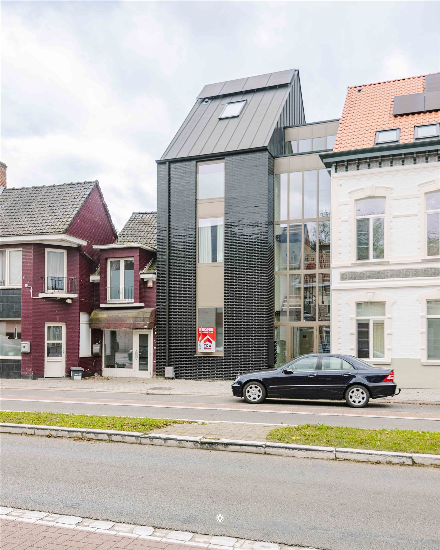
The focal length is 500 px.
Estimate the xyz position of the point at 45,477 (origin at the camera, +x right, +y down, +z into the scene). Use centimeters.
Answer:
(-238, 275, 686)

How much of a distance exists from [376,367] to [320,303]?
7064 millimetres

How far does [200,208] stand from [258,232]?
2.92m

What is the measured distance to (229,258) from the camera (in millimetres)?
20875

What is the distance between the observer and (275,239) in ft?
70.0

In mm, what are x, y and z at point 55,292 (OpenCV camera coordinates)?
(-7166, 745, 22016)

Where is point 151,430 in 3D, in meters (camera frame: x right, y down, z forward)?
(-1.25, 2.85, 9.23)

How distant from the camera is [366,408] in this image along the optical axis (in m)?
12.9

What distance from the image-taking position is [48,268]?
22250mm

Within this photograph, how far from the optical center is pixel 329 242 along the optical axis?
803 inches

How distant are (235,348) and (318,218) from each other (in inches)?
247

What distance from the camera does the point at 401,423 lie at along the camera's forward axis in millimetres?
10633

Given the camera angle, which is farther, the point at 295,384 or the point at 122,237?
the point at 122,237

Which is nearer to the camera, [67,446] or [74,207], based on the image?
[67,446]

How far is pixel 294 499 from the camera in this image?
5895 millimetres

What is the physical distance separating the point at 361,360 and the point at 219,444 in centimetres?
651

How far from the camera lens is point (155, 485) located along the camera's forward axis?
645cm

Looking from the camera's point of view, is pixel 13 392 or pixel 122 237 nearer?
pixel 13 392

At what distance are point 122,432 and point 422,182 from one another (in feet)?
45.3

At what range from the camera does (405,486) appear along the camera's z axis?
251 inches

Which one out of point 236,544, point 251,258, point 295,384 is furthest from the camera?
point 251,258

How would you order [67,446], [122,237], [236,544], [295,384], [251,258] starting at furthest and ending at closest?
[122,237] → [251,258] → [295,384] → [67,446] → [236,544]

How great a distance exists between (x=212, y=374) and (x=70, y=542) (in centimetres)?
1604
